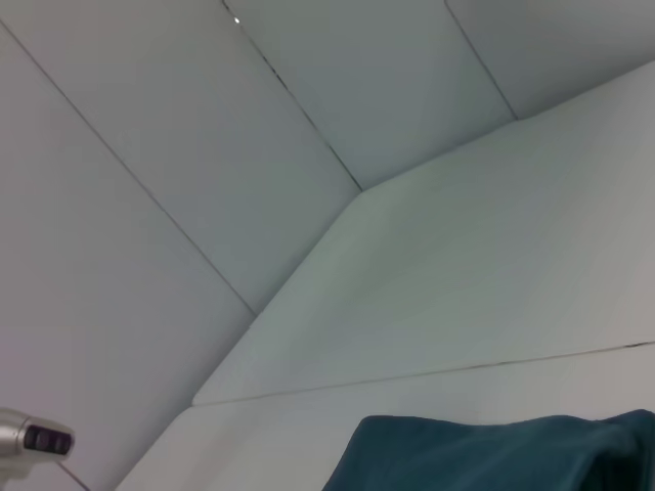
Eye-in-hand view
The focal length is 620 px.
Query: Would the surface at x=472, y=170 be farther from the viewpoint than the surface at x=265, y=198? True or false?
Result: False.
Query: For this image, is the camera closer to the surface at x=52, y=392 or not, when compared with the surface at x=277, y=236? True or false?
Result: True.
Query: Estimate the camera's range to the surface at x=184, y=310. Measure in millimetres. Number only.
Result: 1021
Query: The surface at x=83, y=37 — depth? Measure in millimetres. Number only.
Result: 991
